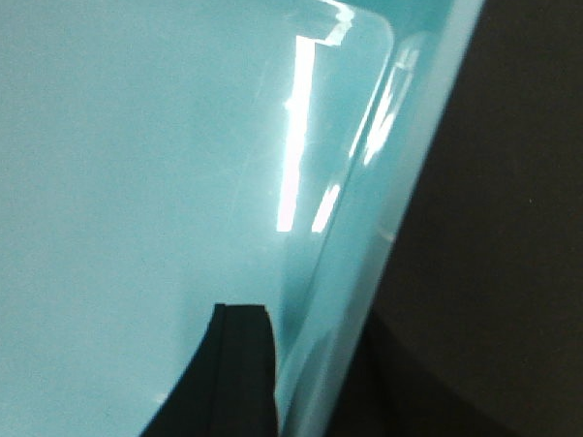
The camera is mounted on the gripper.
Work out how far the blue bin located at <143, 183> is from the camera's viewpoint.
Answer: 17.1 cm.
Could you estimate how far the spot at pixel <207, 110> is from the camera?
Answer: 16.6 cm.
Depth to the spot at pixel <101, 254>, please.
Answer: 17.7 cm.
Estimate depth: the spot at pixel <381, 60>.
Answer: 16.0 cm.
Depth reading at the spot at pixel <375, 373>?
Answer: 8.0 cm.
